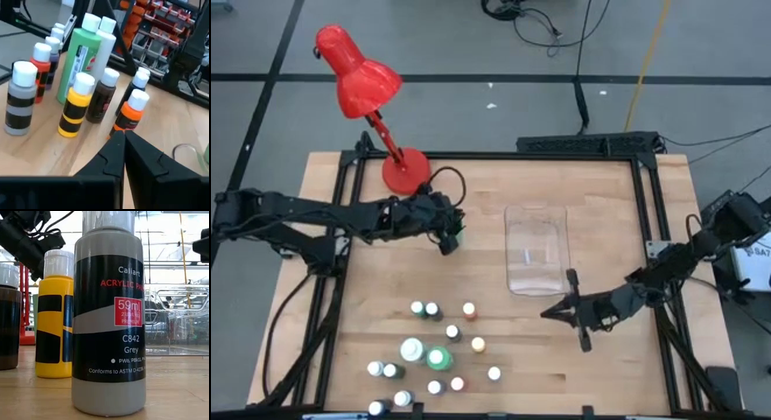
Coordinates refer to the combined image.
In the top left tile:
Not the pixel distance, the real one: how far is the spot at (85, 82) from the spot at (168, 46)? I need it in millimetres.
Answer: Close to 2142mm.
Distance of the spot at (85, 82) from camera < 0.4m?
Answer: Yes
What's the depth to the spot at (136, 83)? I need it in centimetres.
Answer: The spot at (136, 83) sits about 35.0cm away.
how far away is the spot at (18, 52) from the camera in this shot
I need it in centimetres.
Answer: 241.8cm.
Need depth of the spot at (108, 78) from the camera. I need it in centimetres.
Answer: It's about 30.2cm away.
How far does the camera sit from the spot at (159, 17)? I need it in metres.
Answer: The camera is 2.086m from the spot at (159, 17).
